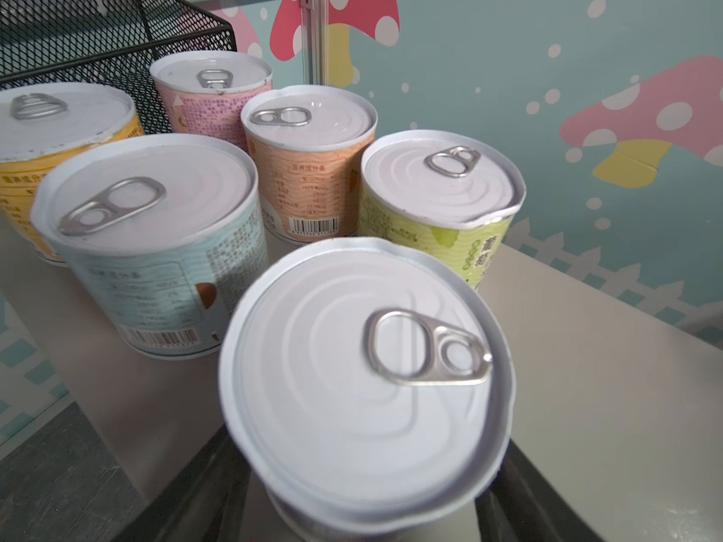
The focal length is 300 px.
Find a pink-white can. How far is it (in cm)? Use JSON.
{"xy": [365, 376], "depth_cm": 7.5}
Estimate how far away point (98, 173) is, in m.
0.118
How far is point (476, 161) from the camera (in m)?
0.150
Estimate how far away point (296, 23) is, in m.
0.552
